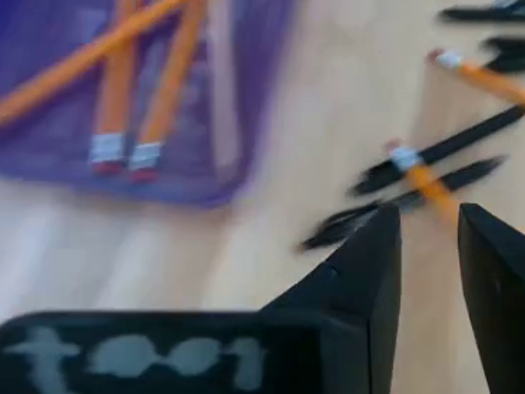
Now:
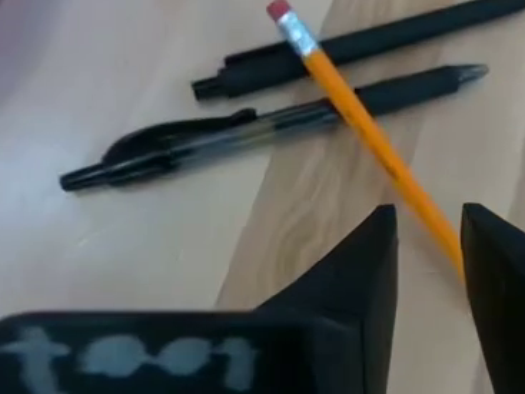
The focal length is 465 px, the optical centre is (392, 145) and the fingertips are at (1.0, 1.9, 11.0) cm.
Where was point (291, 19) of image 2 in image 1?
[400, 148]
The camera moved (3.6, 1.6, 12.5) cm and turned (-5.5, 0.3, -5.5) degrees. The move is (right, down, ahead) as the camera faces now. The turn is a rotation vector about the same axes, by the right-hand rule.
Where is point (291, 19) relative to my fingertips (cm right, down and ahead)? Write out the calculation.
Same point in image 1: (400, 148)
Lens distortion: small
Corrected for the turn = (400, 148) rotated by (5.5, -0.3, 5.5) degrees = (399, 104)
Shift in x = 399 - 291 = 108 px
Pixels from centre = 399 - 392 = 7 px
Depth = (focal length * move right - pixels from centre * move ahead) / shift = (465 * 3.6 - 7 * 12.5) / 108 = (1674 - 87.5) / 108 = 1586.5 / 108 = 14.7 cm
Right of the camera = (x - centre x) * depth / focal length = (291 - 392) * 14.7 / 465 = -3.2 cm
Down from the camera = (y - centre y) * depth / focal length = (19 - 145) * 14.7 / 465 = -4.0 cm
Offset = (right, down, depth) - fingertips = (-3.2, -4.0, 14.7) - (1.0, 1.9, 11.0) = (-4.2, -5.9, 3.7) cm
Between the fingers? no
